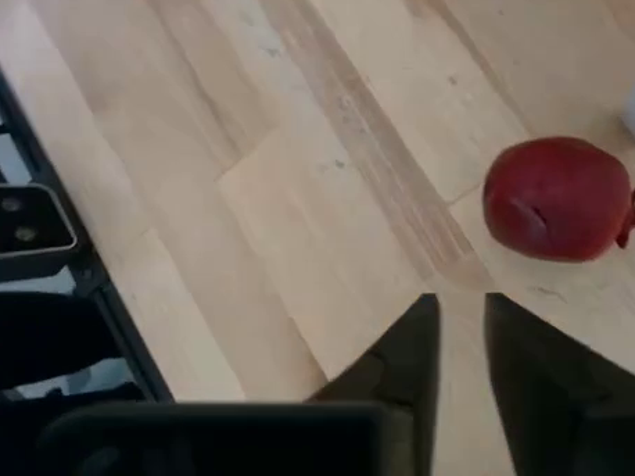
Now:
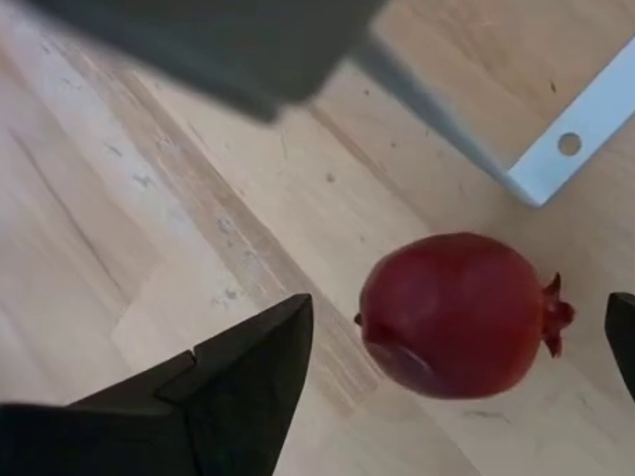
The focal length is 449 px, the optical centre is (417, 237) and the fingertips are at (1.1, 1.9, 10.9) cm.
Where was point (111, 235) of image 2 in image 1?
[231, 95]
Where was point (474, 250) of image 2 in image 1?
[591, 153]
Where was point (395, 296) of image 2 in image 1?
[528, 174]
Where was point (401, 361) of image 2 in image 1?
[524, 222]
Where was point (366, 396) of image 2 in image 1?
[448, 265]
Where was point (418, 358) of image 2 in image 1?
[539, 220]
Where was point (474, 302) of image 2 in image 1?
[587, 189]
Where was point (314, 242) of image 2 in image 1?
[427, 133]
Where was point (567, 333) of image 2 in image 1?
out of view
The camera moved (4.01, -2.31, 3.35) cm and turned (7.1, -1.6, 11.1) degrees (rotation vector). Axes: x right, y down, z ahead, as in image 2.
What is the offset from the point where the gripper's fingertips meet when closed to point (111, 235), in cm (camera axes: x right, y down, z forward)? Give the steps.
In image 1: (231, 95)
Lens distortion: small
Corrected for the turn = (231, 95) rotated by (-7.1, 1.6, -11.1) degrees = (232, 190)
Shift in x = 232 - 111 = 121 px
Pixels from centre = 232 - 417 = -185 px
Depth = (focal length * move right - pixels from centre * move ahead) / shift = (449 * 4.01 - (-185) * 3.35) / 121 = (1800.49 - (-619.75)) / 121 = 2420.24 / 121 = 20.0 cm
Right of the camera: about -13.8 cm
Down from the camera: about -0.1 cm
Offset = (right, down, depth) - fingertips = (-13.8, -0.1, 20.0) - (1.1, 1.9, 10.9) = (-14.9, -2.0, 9.1) cm
Between the fingers? no
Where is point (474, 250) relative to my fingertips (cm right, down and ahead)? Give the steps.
In image 1: (591, 153)
Lens distortion: small
Corrected for the turn = (591, 153) rotated by (-7.1, 1.6, -11.1) degrees = (588, 176)
Shift in x = 588 - 474 = 114 px
Pixels from centre = 588 - 417 = 171 px
Depth = (focal length * move right - pixels from centre * move ahead) / shift = (449 * 4.01 - 171 * 3.35) / 114 = (1800.49 - 572.85) / 114 = 1227.64 / 114 = 10.8 cm
Right of the camera = (x - centre x) * depth / focal length = (474 - 417) * 10.8 / 449 = 1.4 cm
Down from the camera = (y - centre y) * depth / focal length = (250 - 237) * 10.8 / 449 = 0.3 cm
Offset = (right, down, depth) - fingertips = (1.4, 0.3, 10.8) - (1.1, 1.9, 10.9) = (0.3, -1.6, -0.1) cm
Between the fingers? maybe
